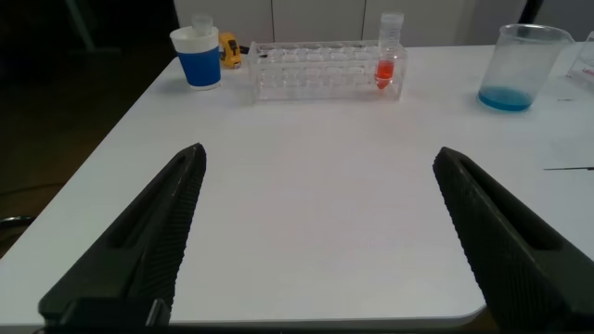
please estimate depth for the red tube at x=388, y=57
The camera's distance to the red tube at x=388, y=57 comes out to 44.0 centimeters.
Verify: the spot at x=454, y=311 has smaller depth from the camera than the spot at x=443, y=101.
yes
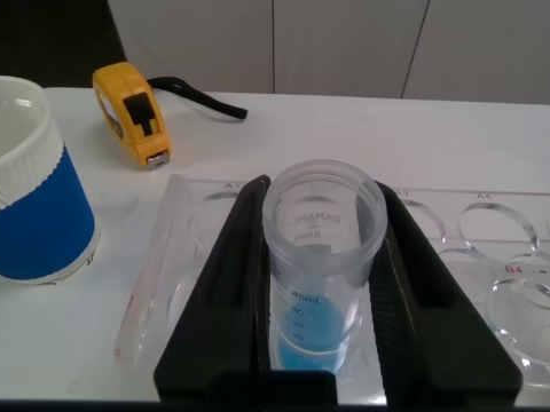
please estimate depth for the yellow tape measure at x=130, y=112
The camera's distance to the yellow tape measure at x=130, y=112 comes out to 24.1 centimeters.
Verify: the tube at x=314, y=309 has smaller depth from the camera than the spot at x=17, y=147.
yes
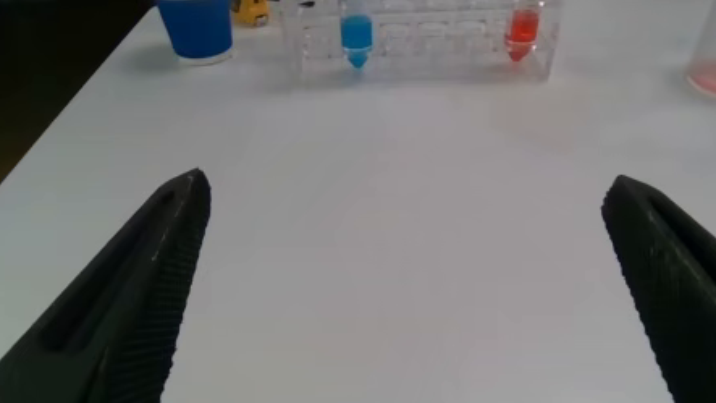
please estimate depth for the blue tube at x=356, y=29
The camera's distance to the blue tube at x=356, y=29 comes out to 44.7 centimeters.
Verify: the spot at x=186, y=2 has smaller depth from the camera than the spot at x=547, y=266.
no
